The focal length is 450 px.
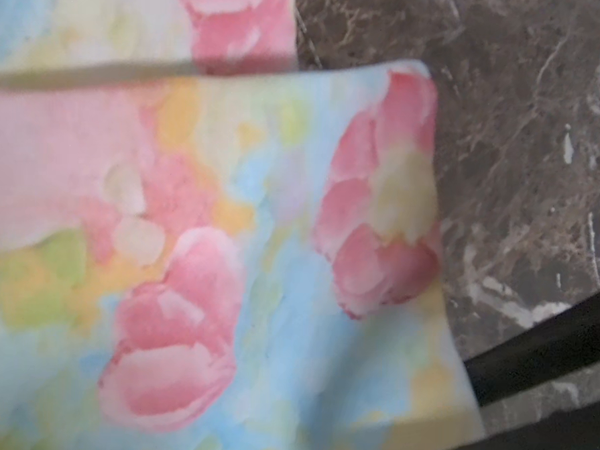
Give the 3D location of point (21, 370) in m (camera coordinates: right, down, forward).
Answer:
(-0.048, 0.023, 0.068)

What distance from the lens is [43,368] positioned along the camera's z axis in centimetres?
7.0

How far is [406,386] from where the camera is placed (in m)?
0.112

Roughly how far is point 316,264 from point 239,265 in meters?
0.019

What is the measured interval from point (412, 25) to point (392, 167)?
0.237ft

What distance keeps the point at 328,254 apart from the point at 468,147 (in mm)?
87

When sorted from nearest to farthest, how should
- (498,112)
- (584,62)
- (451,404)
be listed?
(451,404), (498,112), (584,62)

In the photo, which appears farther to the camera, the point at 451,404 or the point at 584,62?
the point at 584,62

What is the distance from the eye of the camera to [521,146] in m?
0.188

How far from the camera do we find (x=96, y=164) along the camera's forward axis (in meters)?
0.076

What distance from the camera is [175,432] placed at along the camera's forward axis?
0.084m

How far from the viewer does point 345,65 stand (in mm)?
144

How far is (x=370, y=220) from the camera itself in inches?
4.27

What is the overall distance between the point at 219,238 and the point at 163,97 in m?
0.026

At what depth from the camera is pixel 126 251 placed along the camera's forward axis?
0.078 metres

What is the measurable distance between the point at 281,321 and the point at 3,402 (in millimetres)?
57

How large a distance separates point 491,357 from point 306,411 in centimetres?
4.9

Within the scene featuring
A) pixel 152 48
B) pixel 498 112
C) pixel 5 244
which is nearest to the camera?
pixel 5 244

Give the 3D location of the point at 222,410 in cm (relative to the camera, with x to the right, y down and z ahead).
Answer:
(-1.6, 3.7, 9.0)

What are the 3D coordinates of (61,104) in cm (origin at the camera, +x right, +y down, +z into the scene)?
(-4.1, -1.9, 7.3)

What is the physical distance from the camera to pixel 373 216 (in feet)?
0.357

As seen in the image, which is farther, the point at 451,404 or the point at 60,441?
the point at 451,404

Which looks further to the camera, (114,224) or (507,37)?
(507,37)
